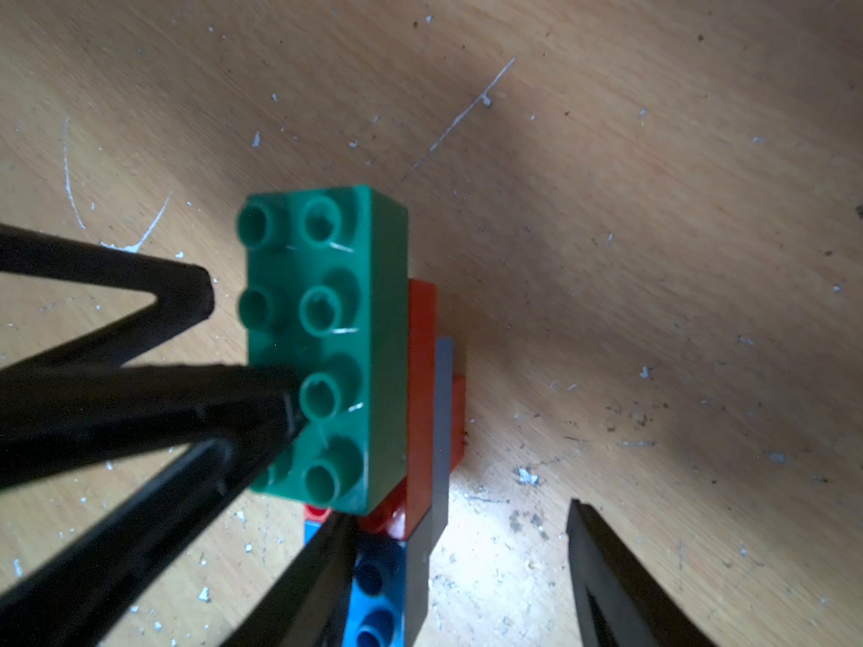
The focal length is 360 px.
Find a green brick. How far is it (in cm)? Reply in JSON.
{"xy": [323, 302], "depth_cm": 7.5}
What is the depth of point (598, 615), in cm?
8.3
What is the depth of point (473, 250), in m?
0.144
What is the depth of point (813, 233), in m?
0.114
